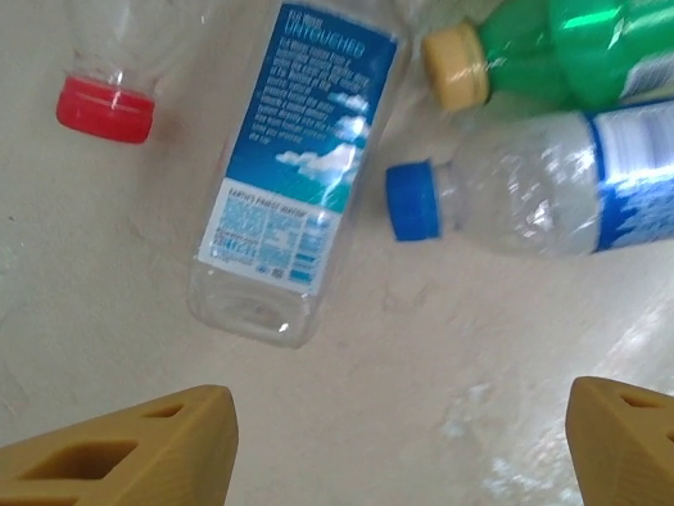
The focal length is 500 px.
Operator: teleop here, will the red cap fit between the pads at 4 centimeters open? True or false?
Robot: true
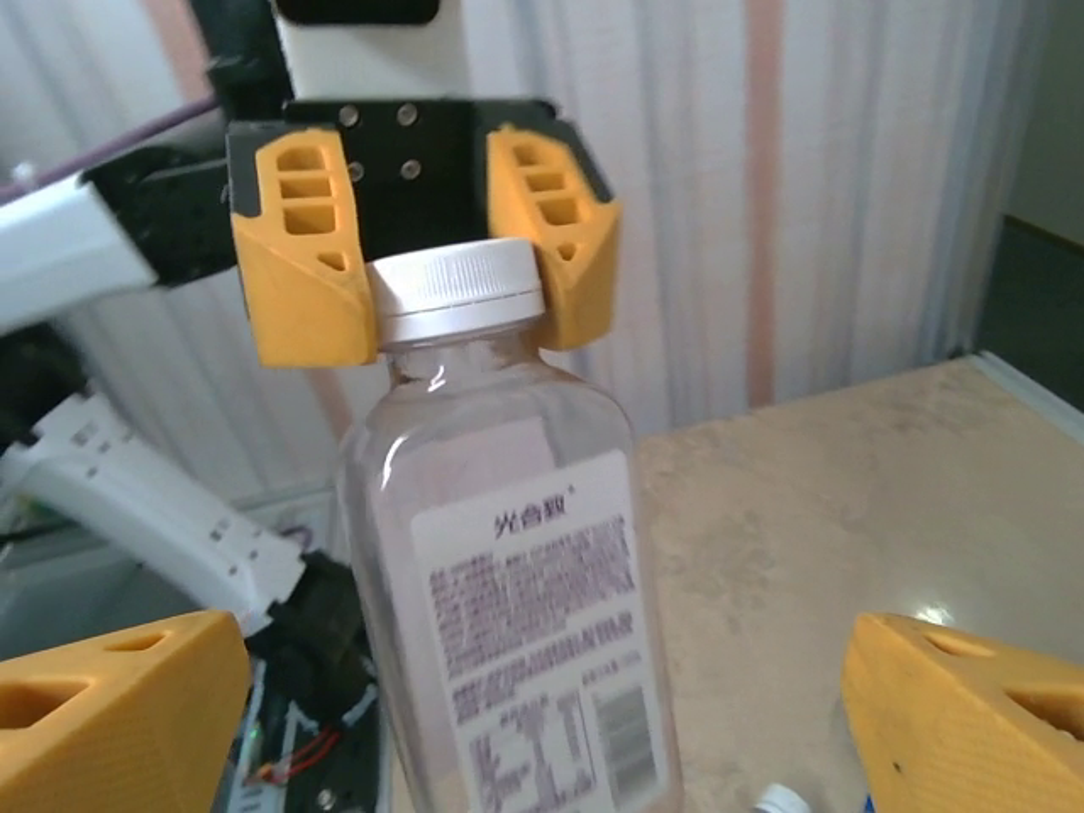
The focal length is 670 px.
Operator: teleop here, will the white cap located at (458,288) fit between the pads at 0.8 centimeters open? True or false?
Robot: false
